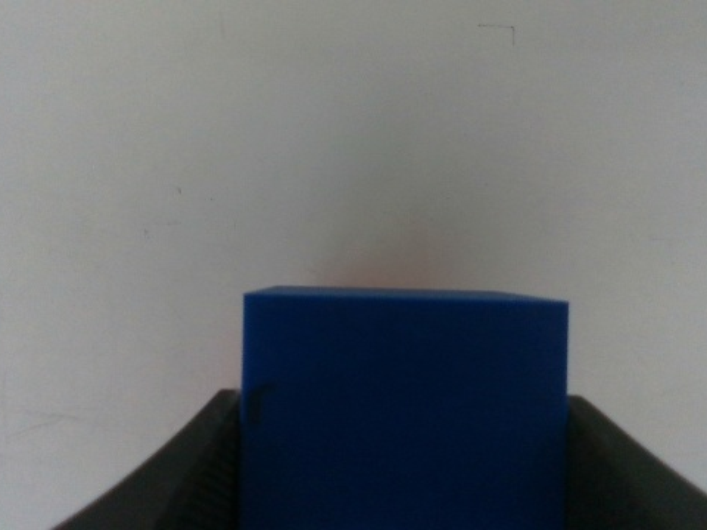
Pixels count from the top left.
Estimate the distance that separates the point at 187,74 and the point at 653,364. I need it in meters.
Approx. 0.210 m

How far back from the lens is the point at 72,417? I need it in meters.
Approx. 0.233 m

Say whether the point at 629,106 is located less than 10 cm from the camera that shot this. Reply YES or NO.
NO

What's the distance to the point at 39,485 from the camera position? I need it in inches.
Approx. 9.0 in

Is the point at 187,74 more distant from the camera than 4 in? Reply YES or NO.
YES

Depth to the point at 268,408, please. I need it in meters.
Approx. 0.099 m

